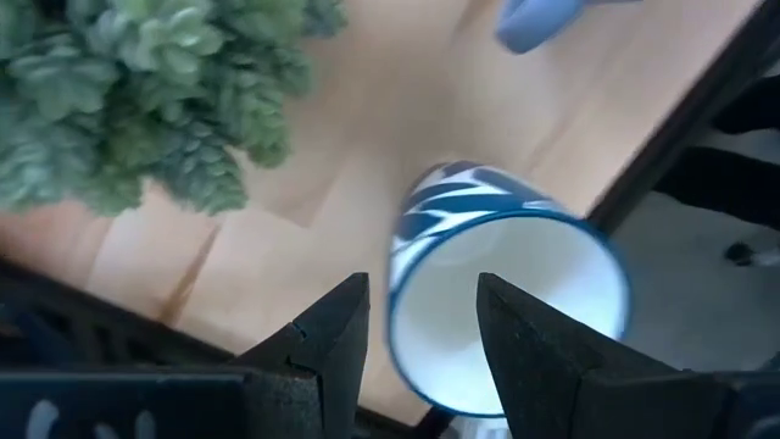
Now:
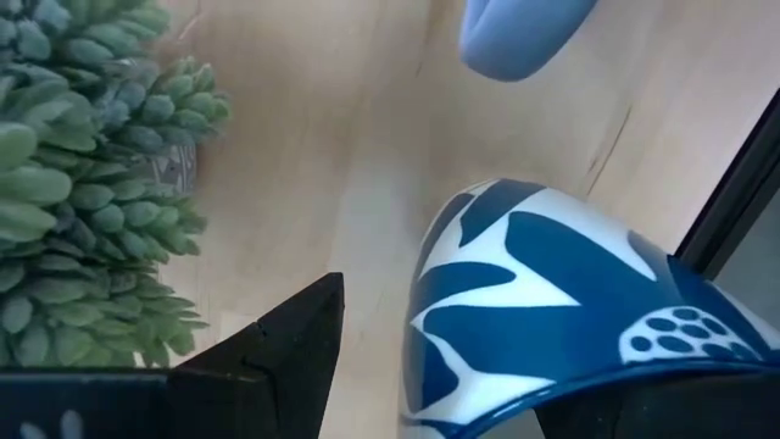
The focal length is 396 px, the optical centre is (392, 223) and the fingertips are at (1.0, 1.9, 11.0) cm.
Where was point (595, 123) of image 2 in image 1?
[542, 125]
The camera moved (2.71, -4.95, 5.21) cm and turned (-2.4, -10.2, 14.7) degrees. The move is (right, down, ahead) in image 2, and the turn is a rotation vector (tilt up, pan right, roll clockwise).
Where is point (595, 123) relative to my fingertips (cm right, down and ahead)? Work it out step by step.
In image 1: (542, 125)
Lens distortion: small
Without the rotation = (542, 125) rotated by (2.4, 10.2, -14.7) degrees = (595, 50)
Parallax in y = 50 − 123 = -73 px
Pixels from centre = 50 − 223 = -173 px
Depth = (focal length × move down − pixels from centre × move ahead) ÷ parallax = (396 × (-4.95) − (-173) × 5.21) ÷ (-73) = (-1960.2 − (-901.33)) ÷ (-73) = -1058.87 ÷ (-73) = 14.5 cm
Right of the camera = (x − centre x) × depth ÷ focal length = (595 − 392) × 14.5 ÷ 396 = 7.4 cm
Down from the camera = (y − centre y) × depth ÷ focal length = (123 − 223) × 14.5 ÷ 396 = -3.7 cm
From the fingertips = (right, down, depth) − fingertips = (7.4, -3.7, 14.5) − (1.0, 1.9, 11.0) = (6.4, -5.6, 3.5) cm
If I closed now, would that point be between the fingertips? no
